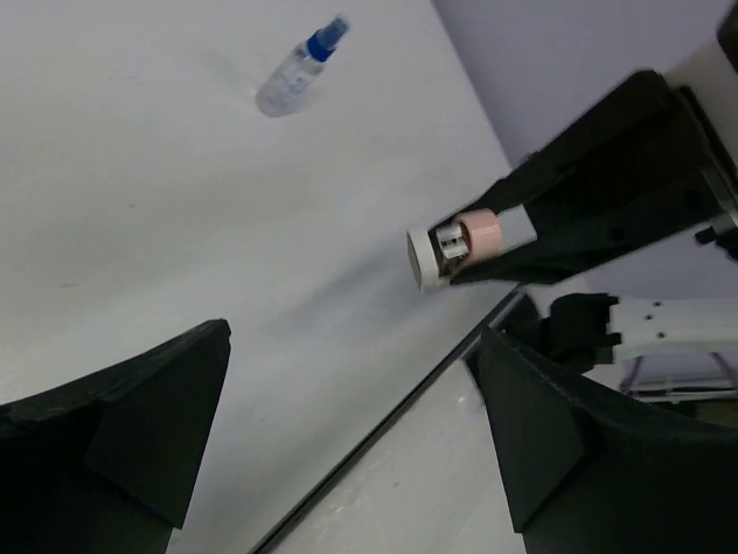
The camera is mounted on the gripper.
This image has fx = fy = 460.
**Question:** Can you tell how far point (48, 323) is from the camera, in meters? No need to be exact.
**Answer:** 0.30 m.

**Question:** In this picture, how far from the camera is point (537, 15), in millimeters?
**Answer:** 708 mm.

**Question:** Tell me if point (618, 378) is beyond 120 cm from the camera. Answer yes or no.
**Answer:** No.

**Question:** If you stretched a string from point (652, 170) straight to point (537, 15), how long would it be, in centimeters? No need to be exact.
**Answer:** 62 cm.

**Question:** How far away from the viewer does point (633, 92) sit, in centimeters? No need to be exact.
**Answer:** 20 cm.

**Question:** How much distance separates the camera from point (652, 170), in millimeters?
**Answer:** 216 mm.

